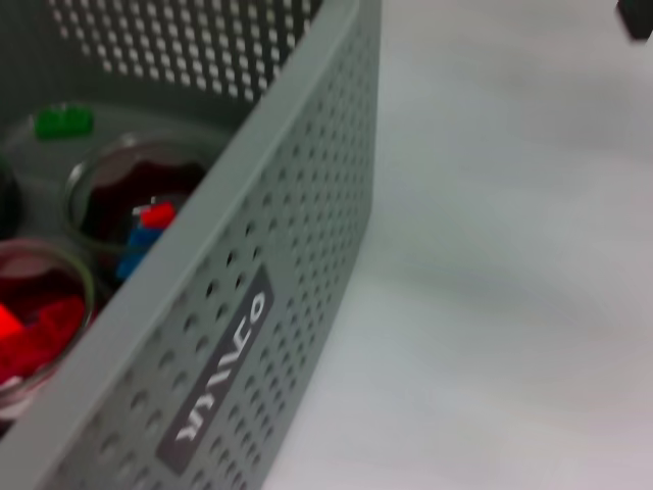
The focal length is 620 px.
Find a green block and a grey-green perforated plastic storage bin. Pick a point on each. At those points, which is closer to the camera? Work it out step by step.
Green block: at (71, 121), depth ≈ 36.8 cm
Grey-green perforated plastic storage bin: at (178, 393), depth ≈ 14.5 cm
Comparison: 14.5 < 36.8
Closer to the camera: grey-green perforated plastic storage bin
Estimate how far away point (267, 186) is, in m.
0.160
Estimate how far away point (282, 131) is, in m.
0.142
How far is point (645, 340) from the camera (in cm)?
27.2
